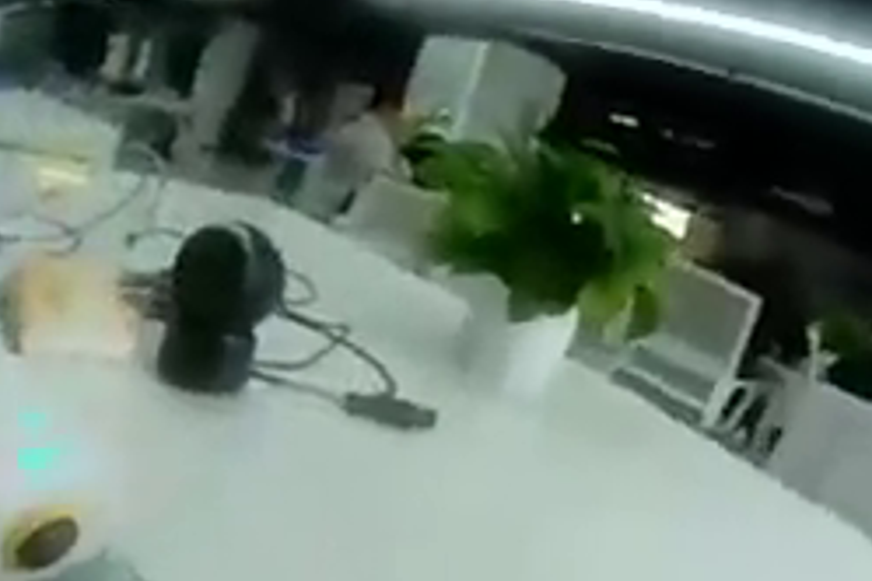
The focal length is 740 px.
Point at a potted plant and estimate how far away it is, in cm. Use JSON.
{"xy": [548, 225], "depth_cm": 80.5}
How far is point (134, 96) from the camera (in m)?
4.674
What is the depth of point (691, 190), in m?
4.471
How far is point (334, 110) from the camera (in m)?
4.880
